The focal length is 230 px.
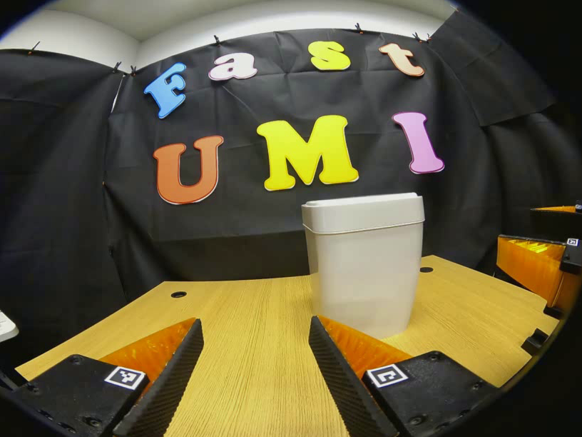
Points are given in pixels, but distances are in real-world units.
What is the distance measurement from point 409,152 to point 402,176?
12.3cm

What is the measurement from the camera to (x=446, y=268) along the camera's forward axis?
0.626 metres

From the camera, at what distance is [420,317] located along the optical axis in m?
0.364

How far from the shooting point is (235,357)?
0.979 feet

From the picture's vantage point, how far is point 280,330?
39.5 cm

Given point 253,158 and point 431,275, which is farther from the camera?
point 253,158

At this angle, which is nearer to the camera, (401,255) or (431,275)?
(401,255)

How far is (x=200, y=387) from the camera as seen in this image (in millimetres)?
213

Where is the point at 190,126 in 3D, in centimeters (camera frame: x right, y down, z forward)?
(-39.0, -43.1, 78.5)

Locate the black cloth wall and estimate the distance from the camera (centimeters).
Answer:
(247,201), 79.0 centimeters

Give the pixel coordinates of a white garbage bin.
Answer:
(364, 264)

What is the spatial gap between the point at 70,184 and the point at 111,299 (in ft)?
1.882

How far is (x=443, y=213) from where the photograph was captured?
0.793m

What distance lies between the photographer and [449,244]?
78.6 cm

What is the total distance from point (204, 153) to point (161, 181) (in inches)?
8.19

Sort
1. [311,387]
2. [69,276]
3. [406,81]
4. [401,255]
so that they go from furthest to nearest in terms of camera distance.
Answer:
[406,81], [69,276], [401,255], [311,387]

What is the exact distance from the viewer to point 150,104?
2.511 feet

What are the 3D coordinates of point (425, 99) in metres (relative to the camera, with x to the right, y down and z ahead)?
(0.628, -0.604, 0.760)

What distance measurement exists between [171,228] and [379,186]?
0.812 meters

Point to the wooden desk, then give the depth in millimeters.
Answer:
(247,379), 242 millimeters
